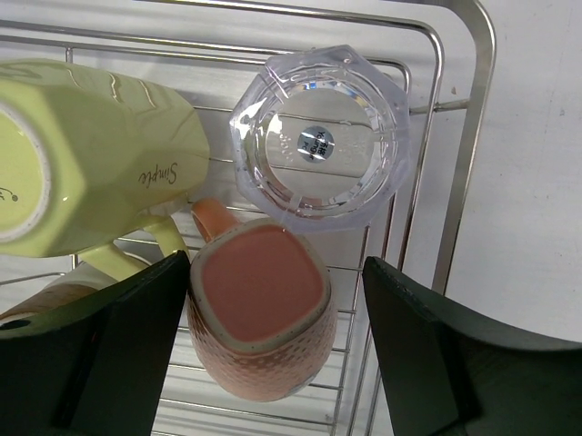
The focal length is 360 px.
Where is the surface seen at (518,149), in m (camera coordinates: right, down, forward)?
(0.147, -0.045, 0.226)

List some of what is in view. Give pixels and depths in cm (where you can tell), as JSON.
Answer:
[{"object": "upside-down pale yellow mug", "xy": [90, 153], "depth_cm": 11.6}, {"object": "upside-down clear tumbler", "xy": [318, 137]}, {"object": "brownish cup", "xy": [42, 298], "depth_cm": 17.2}, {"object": "upside-down salmon-pink mug", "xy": [259, 309], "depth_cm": 13.2}, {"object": "rack", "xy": [468, 137], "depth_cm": 12.7}]

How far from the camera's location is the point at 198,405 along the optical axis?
28.9 cm

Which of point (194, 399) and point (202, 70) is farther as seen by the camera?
point (194, 399)

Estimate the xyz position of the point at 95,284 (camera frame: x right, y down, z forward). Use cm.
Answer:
(-10.4, 3.5, 19.0)

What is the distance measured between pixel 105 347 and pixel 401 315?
0.077 metres

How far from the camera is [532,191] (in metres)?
0.231

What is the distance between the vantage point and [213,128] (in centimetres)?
24.0

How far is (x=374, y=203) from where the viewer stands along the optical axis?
5.14 inches

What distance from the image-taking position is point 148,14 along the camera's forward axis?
22.7 cm

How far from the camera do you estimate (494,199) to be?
234 millimetres

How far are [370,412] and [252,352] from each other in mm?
200

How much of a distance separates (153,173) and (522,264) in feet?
0.793

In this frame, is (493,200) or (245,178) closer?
(245,178)

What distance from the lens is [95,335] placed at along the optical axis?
8.0cm

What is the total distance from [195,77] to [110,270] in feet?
0.465

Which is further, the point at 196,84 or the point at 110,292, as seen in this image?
the point at 196,84

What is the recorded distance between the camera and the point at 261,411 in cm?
28.7
